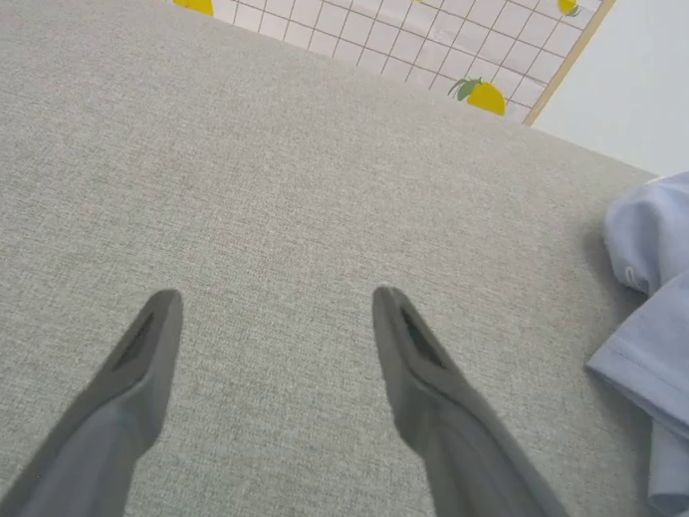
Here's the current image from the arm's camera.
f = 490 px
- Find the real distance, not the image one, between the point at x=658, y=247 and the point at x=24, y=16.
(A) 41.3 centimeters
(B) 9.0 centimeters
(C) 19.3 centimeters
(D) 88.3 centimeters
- (A) 41.3 centimeters
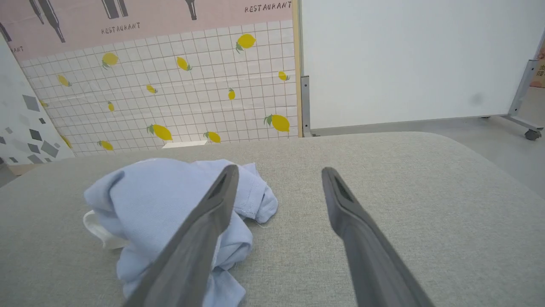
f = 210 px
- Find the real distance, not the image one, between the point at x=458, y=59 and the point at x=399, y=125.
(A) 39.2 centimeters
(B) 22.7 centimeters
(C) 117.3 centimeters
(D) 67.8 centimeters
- (A) 39.2 centimeters
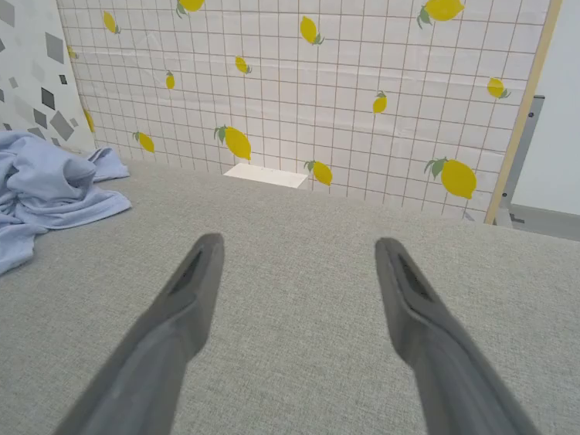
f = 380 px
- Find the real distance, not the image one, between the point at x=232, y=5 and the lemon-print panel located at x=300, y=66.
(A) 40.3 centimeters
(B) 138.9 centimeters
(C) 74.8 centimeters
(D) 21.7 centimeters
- (D) 21.7 centimeters
